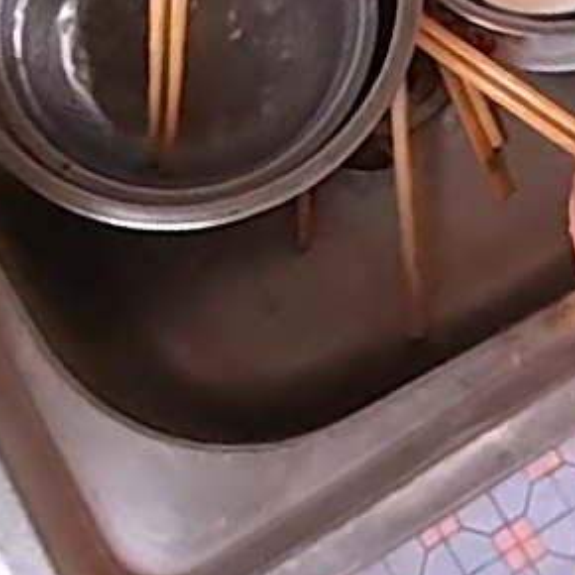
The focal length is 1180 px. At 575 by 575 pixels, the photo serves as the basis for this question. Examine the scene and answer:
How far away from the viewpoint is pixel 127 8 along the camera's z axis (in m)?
0.53

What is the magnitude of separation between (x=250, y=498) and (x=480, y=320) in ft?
0.67

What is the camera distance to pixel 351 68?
0.48 meters

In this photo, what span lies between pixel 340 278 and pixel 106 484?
218 millimetres

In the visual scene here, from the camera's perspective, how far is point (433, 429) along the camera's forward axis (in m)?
0.40

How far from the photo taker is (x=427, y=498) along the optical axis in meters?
0.38

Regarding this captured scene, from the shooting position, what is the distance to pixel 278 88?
0.52 meters

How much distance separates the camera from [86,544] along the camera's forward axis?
392 millimetres

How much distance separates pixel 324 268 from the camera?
593mm

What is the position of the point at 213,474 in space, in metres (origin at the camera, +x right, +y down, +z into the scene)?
(-0.024, 0.061, 0.403)

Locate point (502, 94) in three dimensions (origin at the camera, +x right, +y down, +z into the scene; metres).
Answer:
(0.103, -0.092, 0.550)

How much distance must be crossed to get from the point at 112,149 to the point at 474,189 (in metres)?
0.19

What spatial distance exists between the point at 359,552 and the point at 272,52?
239 millimetres

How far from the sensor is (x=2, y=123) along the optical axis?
46.7cm

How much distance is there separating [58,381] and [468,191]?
0.25m

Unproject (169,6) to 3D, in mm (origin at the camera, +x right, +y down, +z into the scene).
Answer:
(-52, -123, 508)

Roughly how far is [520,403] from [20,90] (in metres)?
0.24

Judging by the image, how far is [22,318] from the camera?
0.41 meters
